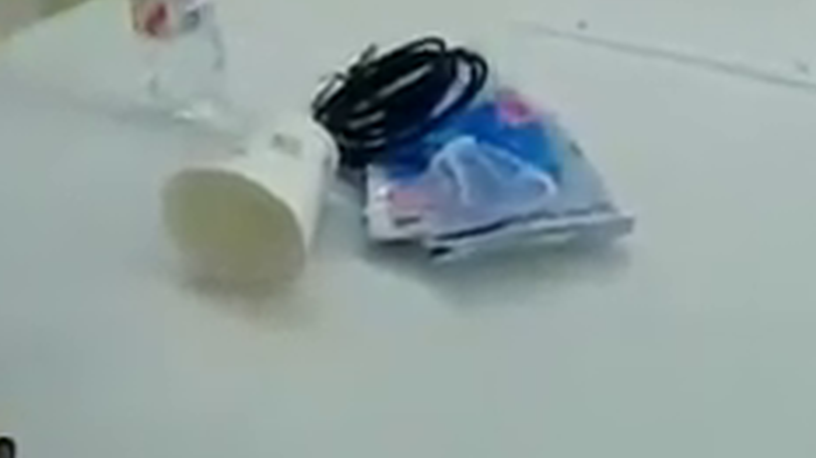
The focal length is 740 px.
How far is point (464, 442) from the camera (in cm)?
26.7
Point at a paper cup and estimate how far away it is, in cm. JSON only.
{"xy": [239, 215], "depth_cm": 33.4}
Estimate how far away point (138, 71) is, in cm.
57.8
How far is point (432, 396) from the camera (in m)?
0.29
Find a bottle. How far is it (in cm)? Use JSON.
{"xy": [169, 1], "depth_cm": 45.8}
